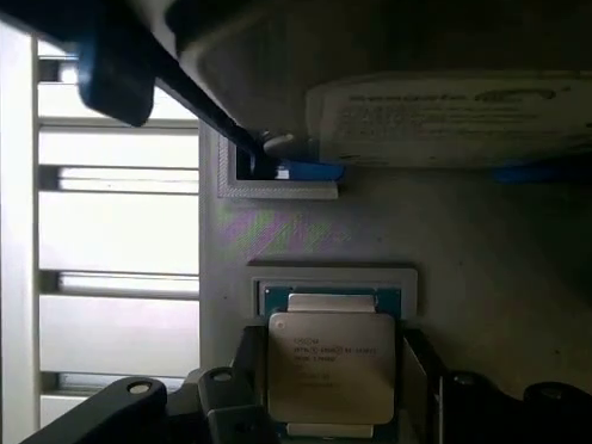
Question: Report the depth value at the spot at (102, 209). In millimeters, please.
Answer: 176 mm

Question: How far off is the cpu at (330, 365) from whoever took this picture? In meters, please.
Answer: 0.155 m

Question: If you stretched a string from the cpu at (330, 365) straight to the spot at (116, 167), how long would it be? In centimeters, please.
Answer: 10.5 cm

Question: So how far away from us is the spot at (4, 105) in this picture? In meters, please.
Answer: 0.175 m

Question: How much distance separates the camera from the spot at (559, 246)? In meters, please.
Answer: 0.162 m

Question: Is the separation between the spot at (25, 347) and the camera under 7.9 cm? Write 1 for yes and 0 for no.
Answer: 0

